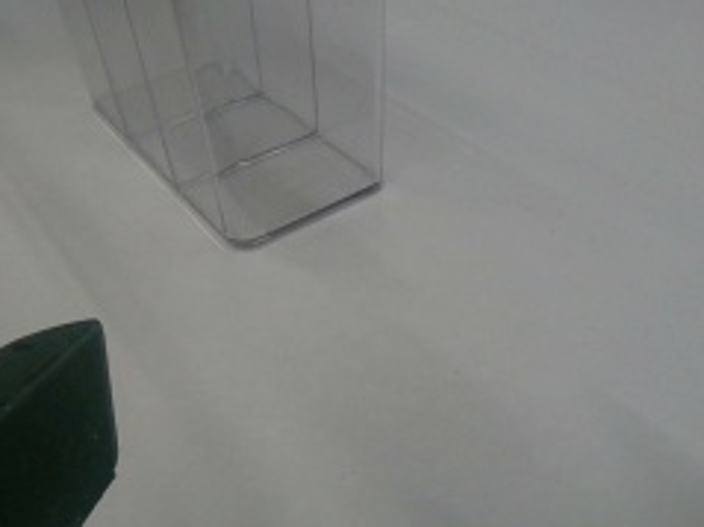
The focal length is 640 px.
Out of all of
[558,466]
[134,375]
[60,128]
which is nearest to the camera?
[558,466]

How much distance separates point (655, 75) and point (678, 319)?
154mm

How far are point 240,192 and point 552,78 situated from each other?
152 millimetres

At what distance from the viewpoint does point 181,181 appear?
213mm

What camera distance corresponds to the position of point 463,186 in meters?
0.22

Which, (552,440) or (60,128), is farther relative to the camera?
(60,128)

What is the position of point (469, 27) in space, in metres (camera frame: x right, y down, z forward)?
(0.059, -0.118, 0.327)

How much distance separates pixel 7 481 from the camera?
0.06 metres

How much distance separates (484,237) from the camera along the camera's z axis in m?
0.20

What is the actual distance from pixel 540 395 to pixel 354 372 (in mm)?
46

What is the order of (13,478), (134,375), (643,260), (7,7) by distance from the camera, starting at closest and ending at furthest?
1. (13,478)
2. (134,375)
3. (643,260)
4. (7,7)

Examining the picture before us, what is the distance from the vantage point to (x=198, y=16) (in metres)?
0.16

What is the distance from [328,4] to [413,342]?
0.09 m

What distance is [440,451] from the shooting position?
144 millimetres

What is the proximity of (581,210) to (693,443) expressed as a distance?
8.9 cm

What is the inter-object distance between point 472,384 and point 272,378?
0.05 meters

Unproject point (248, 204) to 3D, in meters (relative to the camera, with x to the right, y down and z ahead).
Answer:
(-0.035, -0.020, 0.217)

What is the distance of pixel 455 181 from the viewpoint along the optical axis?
0.23m

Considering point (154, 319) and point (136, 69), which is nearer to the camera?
point (154, 319)

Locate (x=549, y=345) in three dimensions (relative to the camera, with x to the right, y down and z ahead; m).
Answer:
(0.052, 0.022, 0.167)

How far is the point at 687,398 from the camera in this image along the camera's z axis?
0.503 ft

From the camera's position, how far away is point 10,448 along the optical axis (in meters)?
0.06

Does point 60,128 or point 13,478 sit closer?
point 13,478
